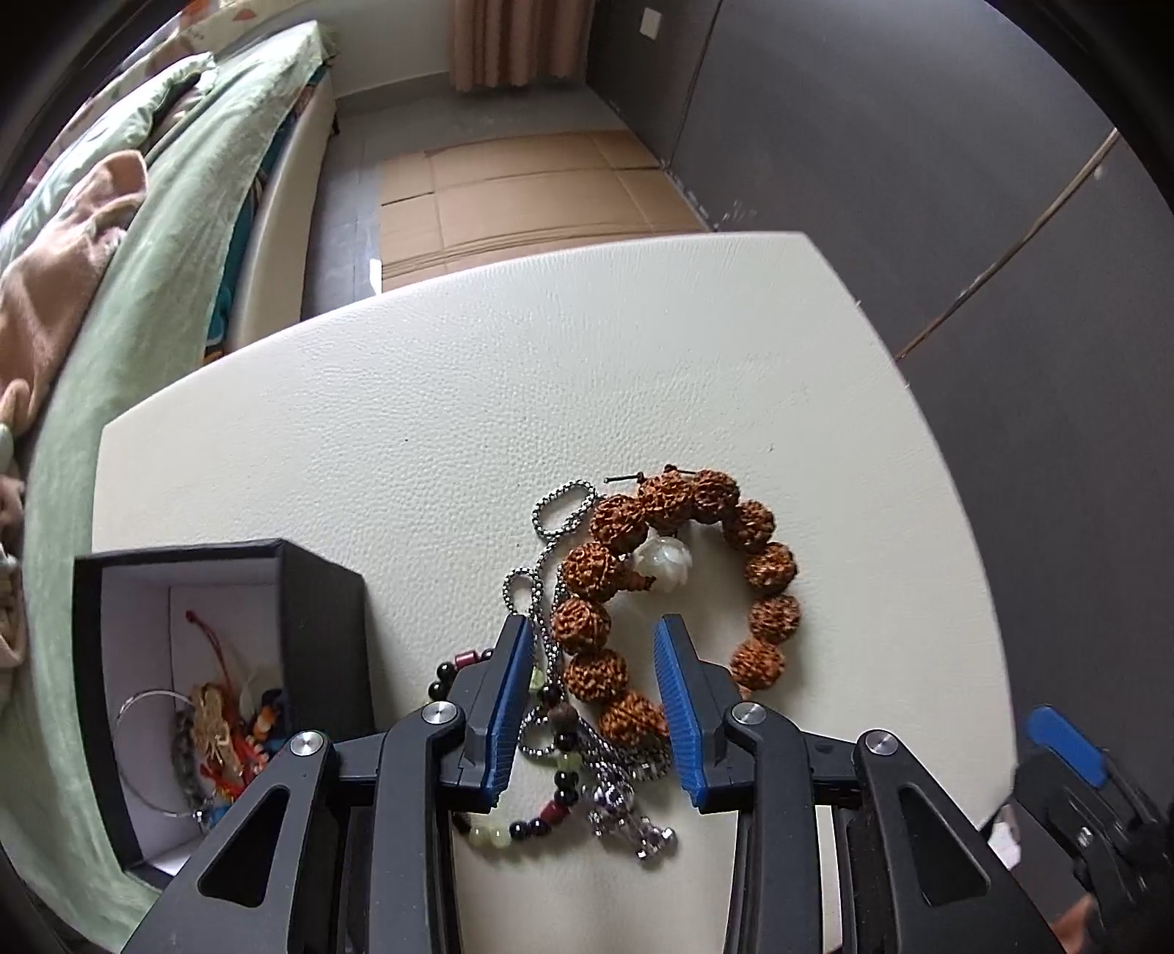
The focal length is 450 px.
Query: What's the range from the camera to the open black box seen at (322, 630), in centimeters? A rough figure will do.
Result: 11 centimeters.
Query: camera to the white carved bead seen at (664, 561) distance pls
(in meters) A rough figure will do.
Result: 0.14 meters.
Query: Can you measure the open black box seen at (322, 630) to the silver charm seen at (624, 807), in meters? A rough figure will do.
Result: 0.11 meters.
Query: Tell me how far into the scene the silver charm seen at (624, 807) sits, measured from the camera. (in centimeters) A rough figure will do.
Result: 13 centimeters.
